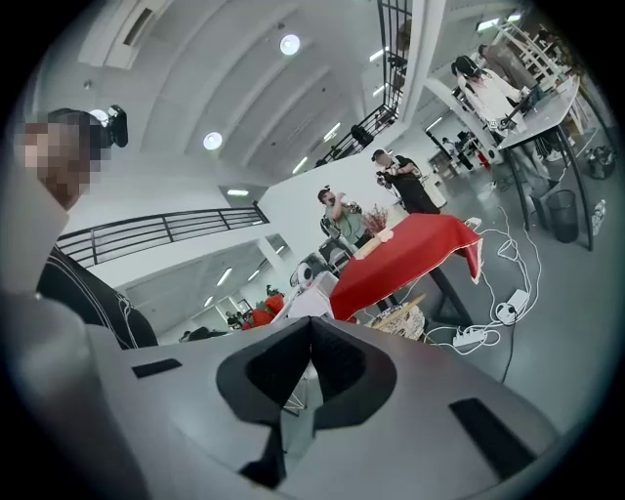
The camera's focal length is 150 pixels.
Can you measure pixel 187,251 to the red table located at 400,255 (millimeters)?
Approximately 3342 mm.

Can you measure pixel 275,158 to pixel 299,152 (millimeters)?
Approximately 1092 mm.

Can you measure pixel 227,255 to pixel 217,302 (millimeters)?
Approximately 3394 mm.

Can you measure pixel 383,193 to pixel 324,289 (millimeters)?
Approximately 2756 mm.

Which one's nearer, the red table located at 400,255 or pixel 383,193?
The red table located at 400,255.

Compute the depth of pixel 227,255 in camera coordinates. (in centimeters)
Approximately 365.5 cm.

